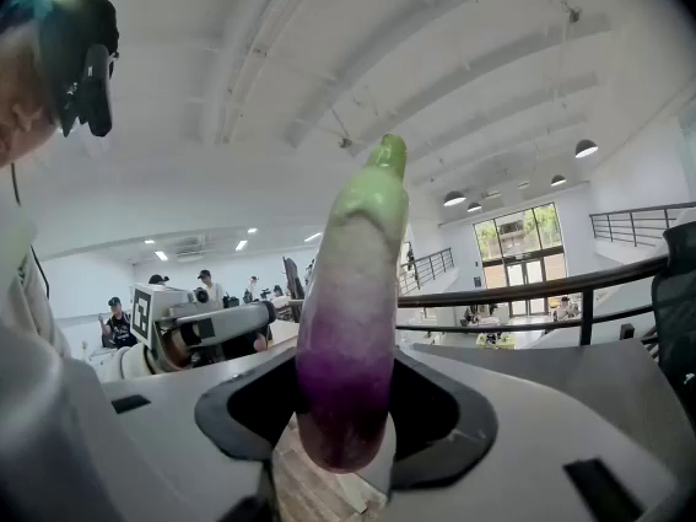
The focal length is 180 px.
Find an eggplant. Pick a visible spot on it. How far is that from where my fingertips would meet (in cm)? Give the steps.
Where the fingertips would meet: at (333, 346), depth ≈ 10.7 cm
Eggplant: at (345, 355), depth ≈ 6.4 cm
Ahead = object depth - fingertip depth = 6.4 - 10.7 = -4.3 cm
Right of the fingertips ≈ 0.7 cm
Down from the fingertips ≈ -1.8 cm
Distance = sqrt(ahead^2 + right^2 + down^2) = sqrt((-4.3)^2 + 0.7^2 + (-1.8)^2) = 4.7 cm
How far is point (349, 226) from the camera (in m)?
0.068
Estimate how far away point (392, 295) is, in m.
0.072
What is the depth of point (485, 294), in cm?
81.4
